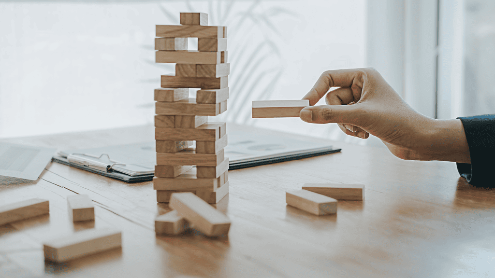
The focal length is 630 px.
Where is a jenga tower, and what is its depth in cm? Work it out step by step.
Location: (191, 110)
Edges: (190, 190), (193, 14)
Apparent span = sqrt((193 - 190)^2 + (190 - 14)^2) = 176 px
Physical span ≈ 19.8 cm
Depth = focal length * physical span / apparent span = 630 * 19.8 / 176 = 70.9 cm
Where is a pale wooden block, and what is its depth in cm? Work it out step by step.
Location: (81, 244)
Edges: (45, 252), (121, 236)
Apparent span = sqrt((121 - 45)^2 + (252 - 236)^2) = 78 px
Physical span ≈ 7.1 cm
Depth = focal length * physical span / apparent span = 630 * 7.1 / 78 = 57.3 cm
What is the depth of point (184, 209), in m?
0.637
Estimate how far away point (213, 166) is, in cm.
70.6
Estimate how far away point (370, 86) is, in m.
0.817
